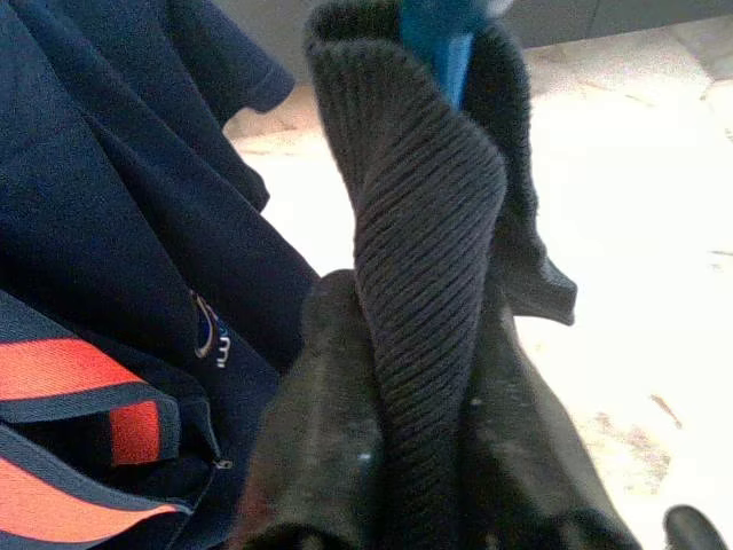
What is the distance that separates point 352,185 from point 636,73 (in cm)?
109.3

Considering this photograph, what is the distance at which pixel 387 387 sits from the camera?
6.0 centimetres

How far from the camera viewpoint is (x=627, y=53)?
959 mm

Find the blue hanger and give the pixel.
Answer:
(440, 36)

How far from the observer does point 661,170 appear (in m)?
0.85

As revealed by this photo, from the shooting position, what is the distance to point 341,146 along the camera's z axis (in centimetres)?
6.7

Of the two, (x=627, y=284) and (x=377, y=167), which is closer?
(x=377, y=167)

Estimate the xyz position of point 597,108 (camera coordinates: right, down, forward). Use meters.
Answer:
(0.447, -0.330, 0.917)

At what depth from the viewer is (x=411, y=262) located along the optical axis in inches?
2.32

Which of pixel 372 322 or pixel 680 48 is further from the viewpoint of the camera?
pixel 680 48

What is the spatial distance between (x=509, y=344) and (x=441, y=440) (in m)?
0.02

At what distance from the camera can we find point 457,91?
6.3cm

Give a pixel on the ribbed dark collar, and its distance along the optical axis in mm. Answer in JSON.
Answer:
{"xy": [428, 195], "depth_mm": 58}

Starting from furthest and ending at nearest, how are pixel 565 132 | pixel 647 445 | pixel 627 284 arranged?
pixel 565 132 > pixel 627 284 > pixel 647 445

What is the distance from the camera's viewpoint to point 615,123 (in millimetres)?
899

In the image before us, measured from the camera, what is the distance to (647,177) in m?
0.85

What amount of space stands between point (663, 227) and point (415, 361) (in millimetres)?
909

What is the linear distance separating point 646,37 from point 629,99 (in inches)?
6.67

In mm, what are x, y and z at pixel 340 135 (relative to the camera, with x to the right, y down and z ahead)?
(-4, -20, 66)
